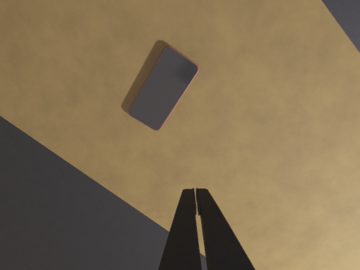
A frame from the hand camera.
Pixel x=323, y=269 vs the phone at x=163, y=88: how much deeper into the scene is the first, in millimeters?

179

Can you tell how far pixel x=20, y=93 is from the camera, in millimeters?

381

Estimate how far from the lens pixel x=79, y=134 is. I need it in millimeters.

409

